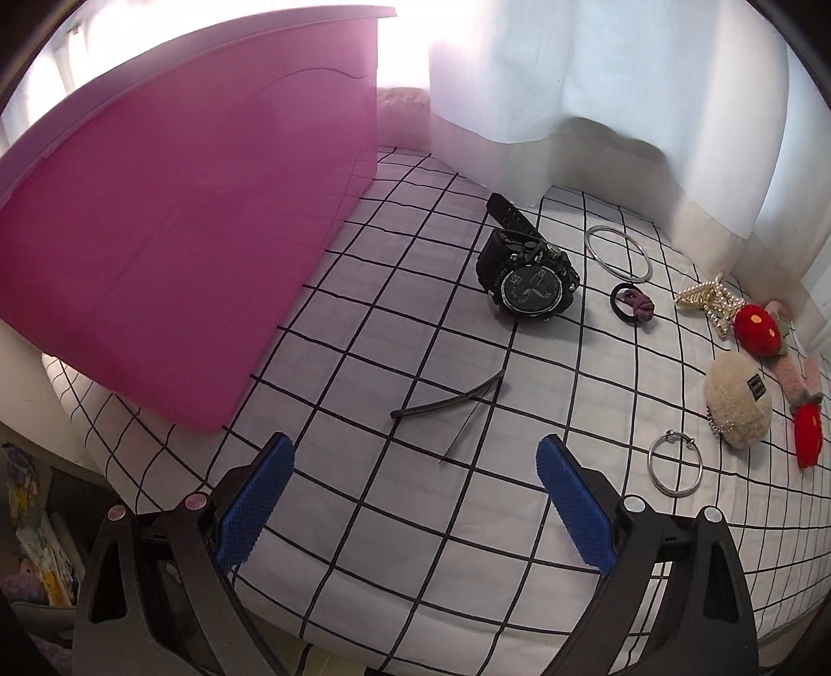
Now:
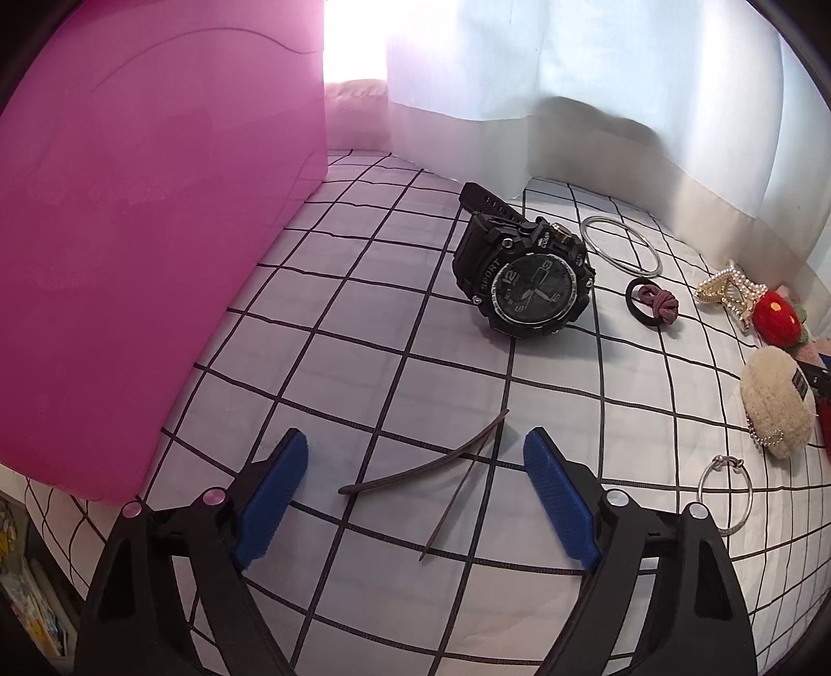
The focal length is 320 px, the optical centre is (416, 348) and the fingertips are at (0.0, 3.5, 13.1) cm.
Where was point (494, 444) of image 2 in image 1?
[494, 393]
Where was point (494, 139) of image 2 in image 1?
[518, 158]
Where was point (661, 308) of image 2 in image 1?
[638, 309]
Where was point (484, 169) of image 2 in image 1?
[509, 182]
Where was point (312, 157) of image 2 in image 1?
[363, 152]
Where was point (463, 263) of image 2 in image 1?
[483, 266]
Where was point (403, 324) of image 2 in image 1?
[438, 305]
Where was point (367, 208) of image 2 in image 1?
[411, 209]
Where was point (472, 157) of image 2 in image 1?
[499, 171]
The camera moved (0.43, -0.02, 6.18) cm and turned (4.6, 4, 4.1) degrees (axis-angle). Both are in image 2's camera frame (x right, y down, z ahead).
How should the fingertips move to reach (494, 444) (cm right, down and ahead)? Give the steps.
Same point in image 1: (494, 393)
Lens distortion: too large to triangulate
Estimated depth ≈ 12.0 cm
Right of the camera ≈ 3.1 cm
Down from the camera ≈ 3.8 cm
Offset = (right, down, depth) - fingertips = (3.1, 3.8, 12.0) - (0.0, 3.5, 13.1) = (3.1, 0.3, -1.1) cm
Would closing now pinch that exact spot? maybe
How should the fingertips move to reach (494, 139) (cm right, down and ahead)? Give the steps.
Same point in image 1: (518, 158)
Lens distortion: noticeable, but triangulation still works here
Without the rotation = (518, 158) rotated by (-4.6, -4, -4.1) degrees = (478, 189)
Disparity in y = 189 - 139 = 50 px
Pixels from centre = 189 - 348 = -159 px
Depth = (focal length × move down - pixels from centre × move ahead) / disparity = (320 × (-0.02) - (-159) × 6.18) / 50 = (-6.4 - (-982.62)) / 50 = 976.22 / 50 = 19.5 cm
Right of the camera ≈ 5.8 cm
Down from the camera ≈ -15.4 cm
Offset = (right, down, depth) - fingertips = (5.8, -15.4, 19.5) - (0.0, 3.5, 13.1) = (5.8, -18.9, 6.4) cm
Would closing now pinch that exact spot? no
